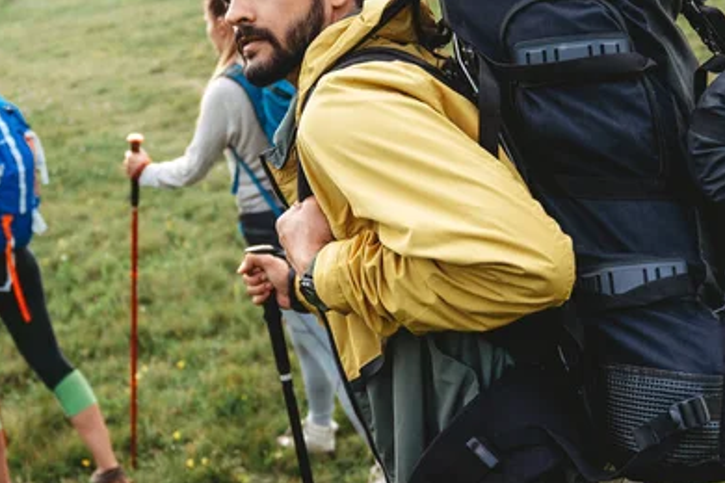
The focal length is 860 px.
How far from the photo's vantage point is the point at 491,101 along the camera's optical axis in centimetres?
204

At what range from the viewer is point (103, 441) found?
210 inches

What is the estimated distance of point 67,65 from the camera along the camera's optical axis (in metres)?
21.0

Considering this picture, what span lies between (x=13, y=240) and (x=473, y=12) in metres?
3.71

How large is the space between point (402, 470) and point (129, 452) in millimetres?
4085

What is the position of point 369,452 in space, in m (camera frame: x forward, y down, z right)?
(5.60, 1.35, 0.04)

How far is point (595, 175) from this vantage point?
6.67ft

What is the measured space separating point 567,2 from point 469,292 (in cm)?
72

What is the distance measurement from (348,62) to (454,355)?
0.82m

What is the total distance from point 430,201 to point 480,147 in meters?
0.20

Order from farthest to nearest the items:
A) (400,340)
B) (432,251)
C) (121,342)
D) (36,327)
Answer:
1. (121,342)
2. (36,327)
3. (400,340)
4. (432,251)

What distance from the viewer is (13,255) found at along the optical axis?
500cm

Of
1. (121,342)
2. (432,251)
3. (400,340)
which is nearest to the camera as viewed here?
(432,251)

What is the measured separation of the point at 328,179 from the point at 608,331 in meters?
0.78

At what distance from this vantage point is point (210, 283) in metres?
8.45

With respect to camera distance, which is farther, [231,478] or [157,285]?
[157,285]

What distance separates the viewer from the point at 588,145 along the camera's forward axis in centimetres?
199

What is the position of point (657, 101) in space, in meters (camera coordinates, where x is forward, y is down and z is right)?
(2.05, -0.34, 0.71)

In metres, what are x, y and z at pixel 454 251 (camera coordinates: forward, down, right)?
(1.89, 0.02, 0.20)

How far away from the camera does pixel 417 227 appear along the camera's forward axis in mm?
1925

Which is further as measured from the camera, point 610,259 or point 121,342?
point 121,342

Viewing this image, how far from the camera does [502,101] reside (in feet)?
6.85
